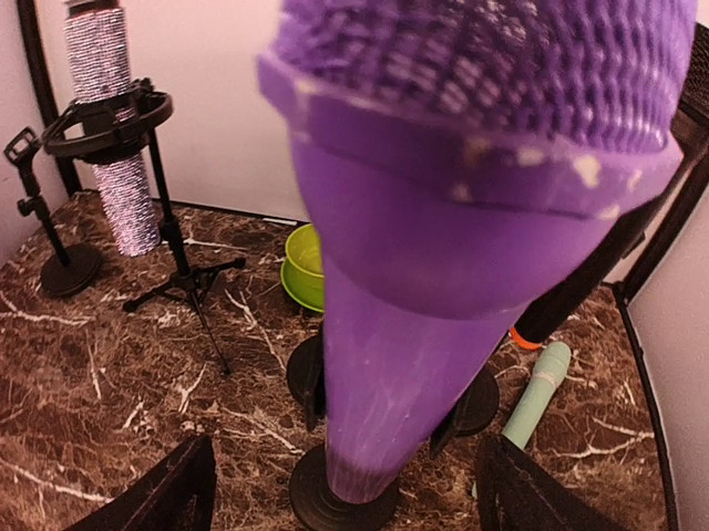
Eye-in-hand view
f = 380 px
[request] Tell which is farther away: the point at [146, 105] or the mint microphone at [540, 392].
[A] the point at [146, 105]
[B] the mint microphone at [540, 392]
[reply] B
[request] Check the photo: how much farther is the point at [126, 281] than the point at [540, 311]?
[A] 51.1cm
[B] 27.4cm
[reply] B
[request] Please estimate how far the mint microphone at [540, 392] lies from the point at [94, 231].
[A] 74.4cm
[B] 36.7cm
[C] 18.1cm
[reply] A
